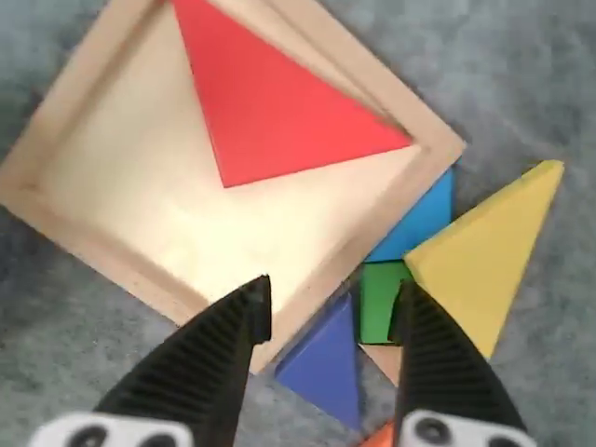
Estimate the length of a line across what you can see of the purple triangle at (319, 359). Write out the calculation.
True span ≈ 3.3 cm
Edges: (280, 361), (358, 358)
Apparent span = sqrt((358 - 280)^2 + (361 - 358)^2) = 78 px
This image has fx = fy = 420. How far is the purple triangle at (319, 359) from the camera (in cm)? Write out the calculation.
Depth = focal length * true span / apparent span = 420 * 3.3 / 78 = 17.8 cm
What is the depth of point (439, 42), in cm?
14.7
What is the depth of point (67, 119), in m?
0.14
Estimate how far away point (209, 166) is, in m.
0.15
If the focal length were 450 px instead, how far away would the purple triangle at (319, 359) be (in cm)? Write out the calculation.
Depth = focal length * true span / apparent span = 450 * 3.3 / 78 = 19.0 cm
